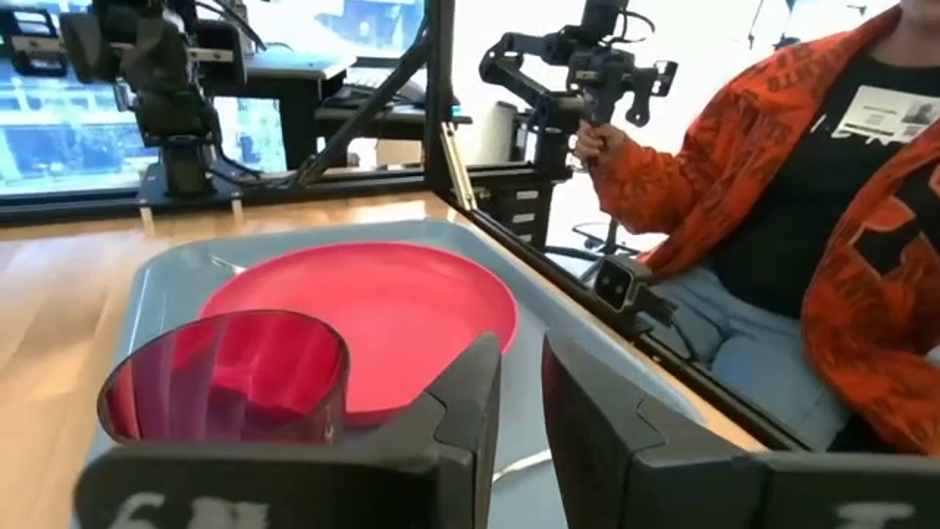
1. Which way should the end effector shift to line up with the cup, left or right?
left
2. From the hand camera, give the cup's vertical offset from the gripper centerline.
3.1 inches down
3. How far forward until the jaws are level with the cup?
~4.5 inches
